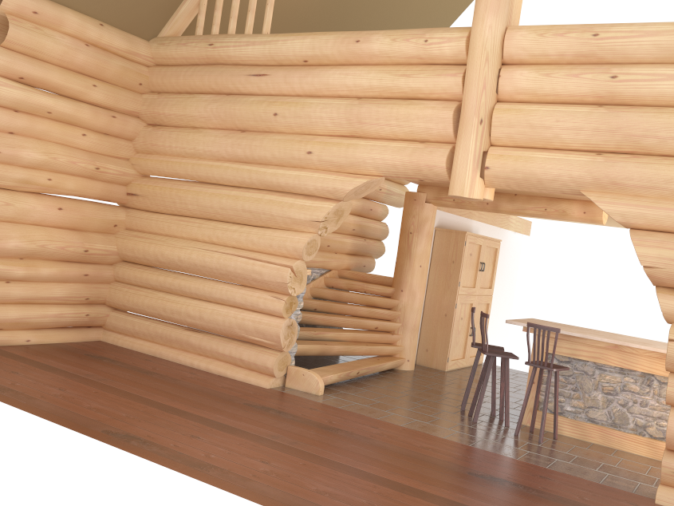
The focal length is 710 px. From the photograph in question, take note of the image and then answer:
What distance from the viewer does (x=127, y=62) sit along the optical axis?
32.9ft

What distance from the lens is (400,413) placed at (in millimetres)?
8472

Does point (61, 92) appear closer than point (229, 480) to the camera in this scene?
No

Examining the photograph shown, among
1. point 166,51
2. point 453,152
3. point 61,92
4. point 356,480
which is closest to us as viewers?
point 356,480

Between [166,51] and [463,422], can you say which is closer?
[463,422]

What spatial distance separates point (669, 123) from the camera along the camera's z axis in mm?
6559

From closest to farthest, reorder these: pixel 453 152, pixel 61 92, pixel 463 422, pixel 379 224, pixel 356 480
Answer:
1. pixel 356 480
2. pixel 453 152
3. pixel 463 422
4. pixel 61 92
5. pixel 379 224

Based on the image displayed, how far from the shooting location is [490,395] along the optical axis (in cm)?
1040

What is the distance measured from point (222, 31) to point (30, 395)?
640 centimetres

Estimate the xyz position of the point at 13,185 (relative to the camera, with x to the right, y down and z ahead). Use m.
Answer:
(-4.04, -0.84, 8.96)

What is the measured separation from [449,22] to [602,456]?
9641mm

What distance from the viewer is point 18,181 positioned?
8966mm

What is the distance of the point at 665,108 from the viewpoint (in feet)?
21.9

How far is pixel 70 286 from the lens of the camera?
984 cm

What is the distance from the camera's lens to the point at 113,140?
10.1m

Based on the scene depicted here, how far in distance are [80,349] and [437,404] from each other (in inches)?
188

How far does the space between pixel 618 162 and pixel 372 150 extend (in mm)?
2753

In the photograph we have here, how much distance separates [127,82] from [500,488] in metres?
7.37

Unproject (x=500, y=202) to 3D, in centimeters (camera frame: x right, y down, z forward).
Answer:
(252, -78, 1082)

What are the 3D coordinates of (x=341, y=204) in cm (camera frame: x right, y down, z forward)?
(6, -59, 871)

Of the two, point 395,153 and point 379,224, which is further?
point 379,224

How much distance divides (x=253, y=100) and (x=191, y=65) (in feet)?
4.80

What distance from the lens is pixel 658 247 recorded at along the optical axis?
6.50 metres
